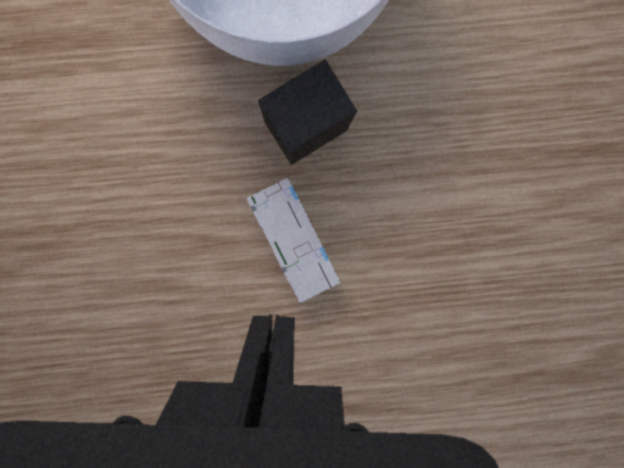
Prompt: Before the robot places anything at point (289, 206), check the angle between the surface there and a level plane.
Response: Approximately 0°.

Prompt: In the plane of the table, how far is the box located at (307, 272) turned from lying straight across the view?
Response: Approximately 63°.

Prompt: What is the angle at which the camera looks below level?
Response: Approximately 88°.

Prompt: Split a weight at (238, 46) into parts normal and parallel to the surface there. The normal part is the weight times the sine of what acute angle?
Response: Approximately 4°.

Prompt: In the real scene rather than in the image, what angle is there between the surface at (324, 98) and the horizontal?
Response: Approximately 0°.

